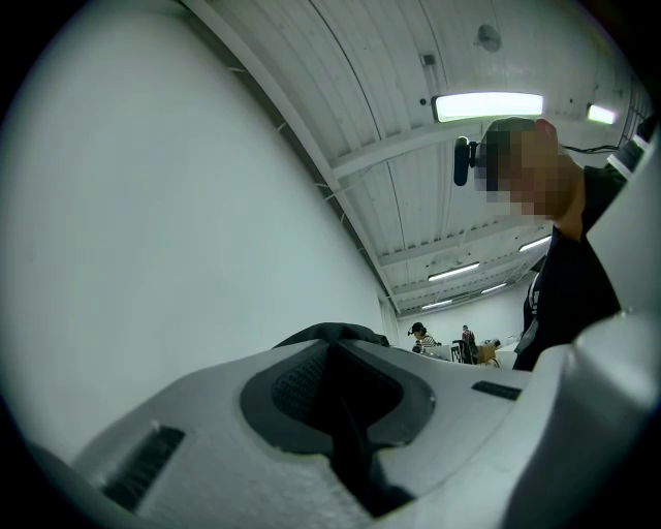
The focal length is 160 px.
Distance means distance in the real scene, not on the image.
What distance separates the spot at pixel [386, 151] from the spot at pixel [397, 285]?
About 367.8 cm.
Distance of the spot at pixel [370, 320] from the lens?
About 193.0 cm.
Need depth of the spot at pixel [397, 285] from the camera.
About 414.9 cm.
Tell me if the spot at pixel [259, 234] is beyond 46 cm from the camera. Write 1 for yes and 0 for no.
1
